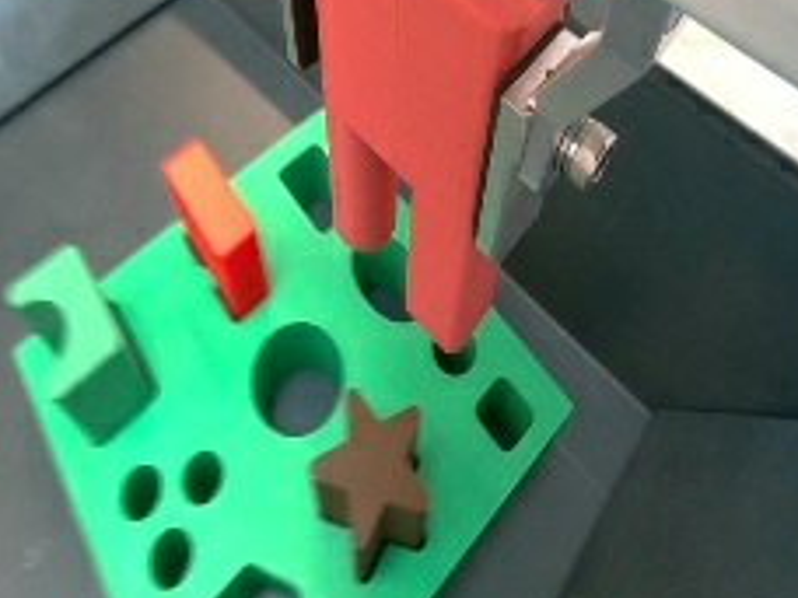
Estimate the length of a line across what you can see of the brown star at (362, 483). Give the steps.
Physical span: about 4.5 cm
Edge pixels: (318, 489), (418, 477)
Apparent span = sqrt((418 - 318)^2 + (489 - 477)^2) = 101 px
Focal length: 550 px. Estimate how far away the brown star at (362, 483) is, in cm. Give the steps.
Distance = focal length * physical span / apparent span = 550 * 4.5 / 101 = 24.5 cm
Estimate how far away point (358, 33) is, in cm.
13.2
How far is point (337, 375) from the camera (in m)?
0.344
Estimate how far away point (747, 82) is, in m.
0.360
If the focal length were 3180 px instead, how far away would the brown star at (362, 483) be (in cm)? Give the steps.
Distance = focal length * physical span / apparent span = 3180 * 4.5 / 101 = 141.7 cm
